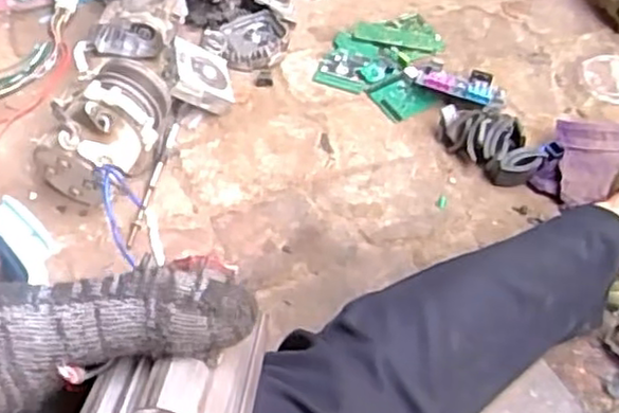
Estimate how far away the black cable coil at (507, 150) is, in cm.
89.0
